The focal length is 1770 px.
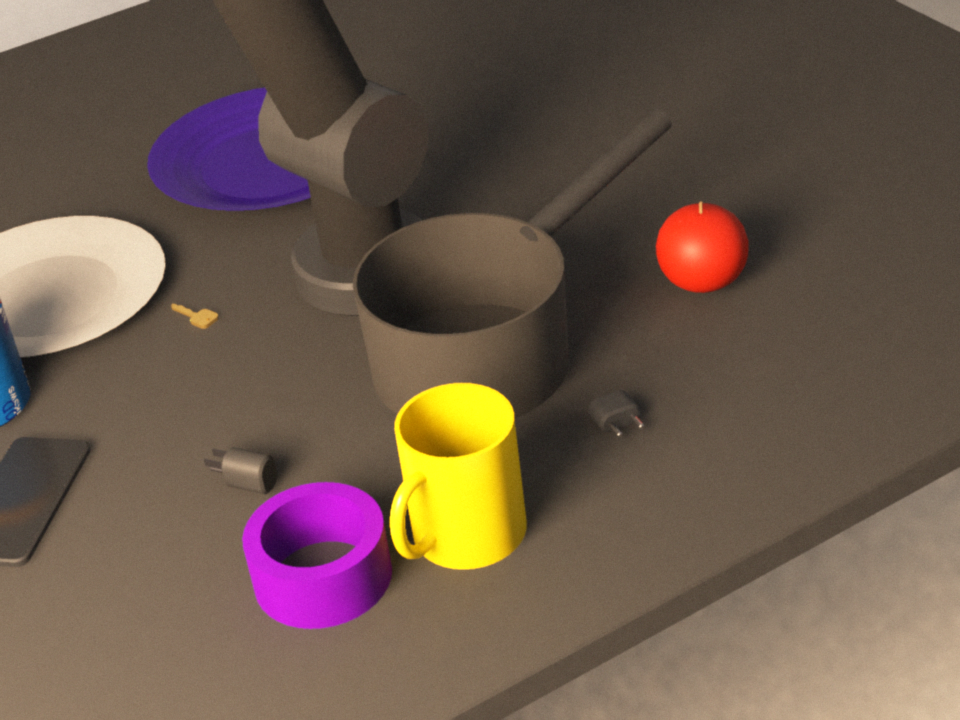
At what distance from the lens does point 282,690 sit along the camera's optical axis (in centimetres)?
121.2

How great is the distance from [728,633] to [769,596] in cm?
7.8

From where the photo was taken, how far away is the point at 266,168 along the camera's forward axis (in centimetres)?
175.2

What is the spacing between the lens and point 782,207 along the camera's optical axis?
5.290 ft

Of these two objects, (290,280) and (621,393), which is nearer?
(621,393)

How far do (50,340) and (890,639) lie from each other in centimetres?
104.5

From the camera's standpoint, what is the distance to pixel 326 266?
155.1 centimetres

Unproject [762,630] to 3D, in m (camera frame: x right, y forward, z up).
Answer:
(0.332, 2.083, -0.318)

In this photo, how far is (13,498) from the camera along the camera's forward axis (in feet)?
4.556

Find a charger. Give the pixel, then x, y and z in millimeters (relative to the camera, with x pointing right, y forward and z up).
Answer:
(615,412), at (105, 1379, -41)

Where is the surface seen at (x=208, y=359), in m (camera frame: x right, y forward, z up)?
(-0.233, 1.520, 0.000)

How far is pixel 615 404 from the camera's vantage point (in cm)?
138.5

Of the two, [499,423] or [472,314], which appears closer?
[499,423]

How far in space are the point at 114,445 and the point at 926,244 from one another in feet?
2.343

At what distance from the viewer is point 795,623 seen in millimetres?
2086

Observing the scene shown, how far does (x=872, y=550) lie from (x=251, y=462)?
1053 millimetres

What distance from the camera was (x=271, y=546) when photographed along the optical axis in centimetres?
129.3

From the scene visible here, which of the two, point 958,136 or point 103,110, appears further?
point 103,110
